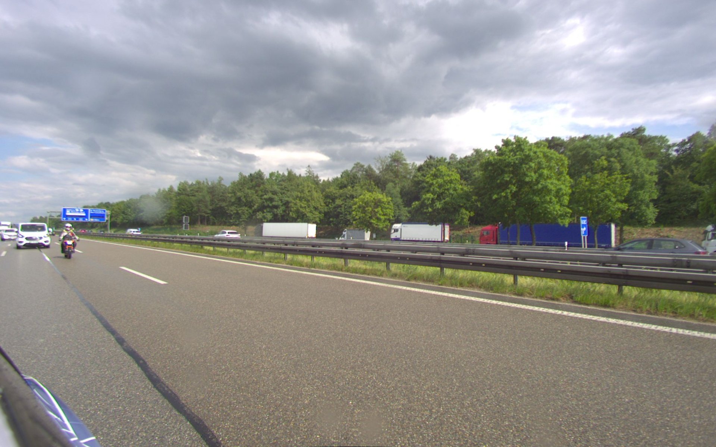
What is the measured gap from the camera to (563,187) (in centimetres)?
3369

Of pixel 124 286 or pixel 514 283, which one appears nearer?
pixel 514 283

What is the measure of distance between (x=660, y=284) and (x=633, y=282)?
370 millimetres

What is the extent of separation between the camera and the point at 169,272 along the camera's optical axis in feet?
42.1

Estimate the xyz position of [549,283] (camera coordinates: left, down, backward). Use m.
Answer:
(-4.47, 1.35, -8.45)

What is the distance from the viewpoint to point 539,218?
39245mm

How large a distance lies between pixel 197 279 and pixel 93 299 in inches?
123

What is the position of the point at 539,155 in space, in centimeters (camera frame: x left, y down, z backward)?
(-1694, -588, -3382)

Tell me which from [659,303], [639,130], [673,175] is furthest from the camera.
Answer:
[639,130]

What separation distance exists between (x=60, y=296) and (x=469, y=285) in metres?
9.28

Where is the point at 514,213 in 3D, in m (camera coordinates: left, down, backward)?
(-15.74, -0.83, -36.06)

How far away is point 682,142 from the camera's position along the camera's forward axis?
208 feet

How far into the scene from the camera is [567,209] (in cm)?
3556

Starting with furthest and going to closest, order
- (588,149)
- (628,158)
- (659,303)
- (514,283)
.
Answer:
(588,149) → (628,158) → (514,283) → (659,303)

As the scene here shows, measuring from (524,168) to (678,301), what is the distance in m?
30.2

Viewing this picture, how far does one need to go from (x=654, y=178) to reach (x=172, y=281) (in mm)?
57574

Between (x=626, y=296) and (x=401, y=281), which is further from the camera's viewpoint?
(x=401, y=281)

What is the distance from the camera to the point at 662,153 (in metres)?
65.8

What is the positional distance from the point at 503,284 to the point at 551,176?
31132 mm

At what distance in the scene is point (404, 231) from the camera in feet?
208

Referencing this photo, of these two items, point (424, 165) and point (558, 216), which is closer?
point (558, 216)

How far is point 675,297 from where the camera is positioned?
633 cm

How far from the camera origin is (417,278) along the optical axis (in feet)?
32.0
